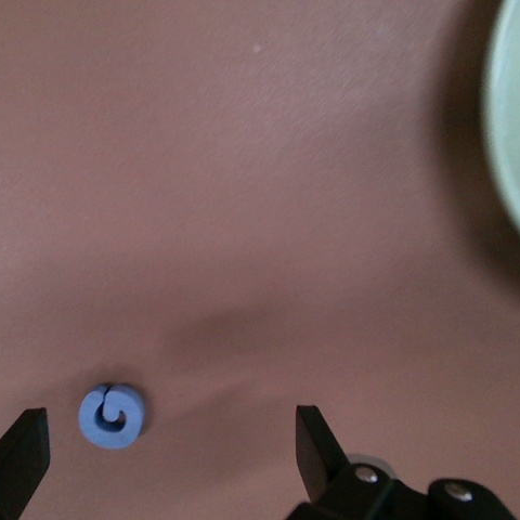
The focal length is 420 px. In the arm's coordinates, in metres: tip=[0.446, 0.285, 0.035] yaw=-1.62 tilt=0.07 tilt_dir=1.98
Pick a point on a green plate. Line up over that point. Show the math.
Green plate: at (514, 89)
Where the gripper would land: (182, 370)
Error right in the picture ≈ 0.141 m
Error up in the picture ≈ 0.127 m
Picture right, in the arm's axes = (cos(yaw), sin(yaw)) = (cos(-1.62), sin(-1.62)) = (-0.049, -0.999)
Picture up, in the arm's axes = (-sin(yaw), cos(yaw)) = (0.999, -0.049)
Move = error right · picture right + error up · picture up = 0.141 · (-0.049, -0.999) + 0.127 · (0.999, -0.049) = (0.120, -0.147) m
Goal = tip + move = (0.446, 0.285) + (0.120, -0.147) = (0.566, 0.138) m
Length of the move = √(0.120² + (-0.147)²) = 0.190 m
Lined up already (within 0.02 m)? 0.190 ≥ 0.02, so no
